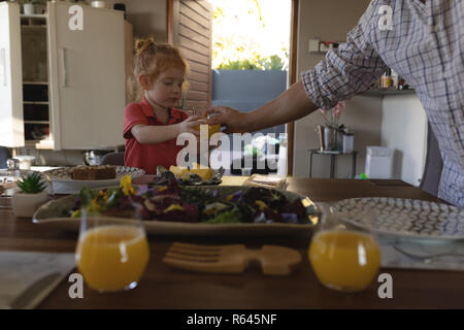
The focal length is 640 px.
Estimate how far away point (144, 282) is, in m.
0.873
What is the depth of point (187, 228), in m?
0.991
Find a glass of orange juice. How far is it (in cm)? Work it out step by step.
Location: (111, 253)
Edge pixels: (84, 208), (126, 289)
Apparent size = √((126 - 84)² + (289 - 208)²) = 91 px
Real size ≈ 12.0 cm
Depth = focal length · real size / apparent size = 640 · 12.0 / 91 = 84.4 cm
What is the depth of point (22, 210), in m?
1.201
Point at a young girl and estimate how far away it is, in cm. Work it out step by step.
Location: (157, 108)
Edge pixels: (152, 173), (161, 44)
Apparent size = √((161 - 152)² + (173 - 44)²) = 129 px
Real size ≈ 46.5 cm
Depth = focal length · real size / apparent size = 640 · 46.5 / 129 = 230.7 cm
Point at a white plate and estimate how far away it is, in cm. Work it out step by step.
Location: (77, 185)
Edge pixels: (52, 183), (144, 172)
Apparent size = √((144 - 52)² + (183 - 172)²) = 93 px
Real size ≈ 22.0 cm
Depth = focal length · real size / apparent size = 640 · 22.0 / 93 = 151.4 cm
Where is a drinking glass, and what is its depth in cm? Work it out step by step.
Location: (344, 253)
Edge pixels: (328, 208), (357, 291)
Apparent size = √((357 - 328)² + (291 - 208)²) = 88 px
Real size ≈ 11.7 cm
Depth = focal length · real size / apparent size = 640 · 11.7 / 88 = 85.1 cm
